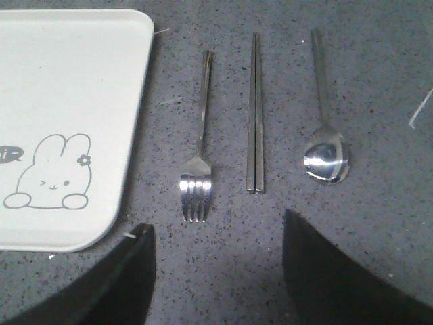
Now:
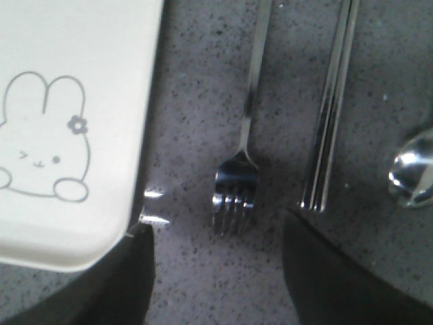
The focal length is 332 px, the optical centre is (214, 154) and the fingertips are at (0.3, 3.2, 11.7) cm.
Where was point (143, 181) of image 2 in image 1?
[129, 191]
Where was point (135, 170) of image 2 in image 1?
[122, 185]
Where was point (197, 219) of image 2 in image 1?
[171, 212]
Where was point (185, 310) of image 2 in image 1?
[165, 285]
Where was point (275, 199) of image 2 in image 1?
[228, 190]
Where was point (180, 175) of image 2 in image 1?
[157, 183]
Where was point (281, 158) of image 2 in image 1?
[228, 164]
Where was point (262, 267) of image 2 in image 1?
[225, 241]
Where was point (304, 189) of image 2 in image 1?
[248, 181]
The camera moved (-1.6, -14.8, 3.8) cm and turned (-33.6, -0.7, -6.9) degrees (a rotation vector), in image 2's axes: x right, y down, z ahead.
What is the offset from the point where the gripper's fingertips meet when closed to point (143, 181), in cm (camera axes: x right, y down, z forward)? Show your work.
Same point in image 1: (129, 191)
Lens distortion: small
Without the rotation = (129, 191) rotated by (33.6, 0.7, 6.9) degrees = (132, -29)
Disparity in y = -29 - 181 = -210 px
Pixels from centre = -29 - 154 = -183 px
Depth = (focal length · move down - pixels from centre · move ahead) / disparity = (332 · (-14.8) - (-183) · 3.8) / (-210) = (-4913.6 - (-695.4)) / (-210) = -4218.2 / (-210) = 20.1 cm
Right of the camera = (x - centre x) · depth / focal length = (143 - 214) · 20.1 / 332 = -4.3 cm
Down from the camera = (y - centre y) · depth / focal length = (181 - 154) · 20.1 / 332 = 1.6 cm
Offset = (right, down, depth) - fingertips = (-4.3, 1.6, 20.1) - (0.3, 3.2, 11.7) = (-4.6, -1.6, 8.4) cm
Between the fingers? no
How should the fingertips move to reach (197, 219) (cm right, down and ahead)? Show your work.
Same point in image 1: (171, 212)
Lens distortion: small
Without the rotation = (171, 212) rotated by (33.6, 0.7, 6.9) degrees = (177, 3)
Disparity in y = 3 - 219 = -216 px
Pixels from centre = 3 - 154 = -151 px
Depth = (focal length · move down - pixels from centre · move ahead) / disparity = (332 · (-14.8) - (-151) · 3.8) / (-216) = (-4913.6 - (-573.8)) / (-216) = -4339.8 / (-216) = 20.1 cm
Right of the camera = (x - centre x) · depth / focal length = (197 - 214) · 20.1 / 332 = -1.0 cm
Down from the camera = (y - centre y) · depth / focal length = (219 - 154) · 20.1 / 332 = 3.9 cm
Offset = (right, down, depth) - fingertips = (-1.0, 3.9, 20.1) - (0.3, 3.2, 11.7) = (-1.3, 0.7, 8.4) cm
Between the fingers? no
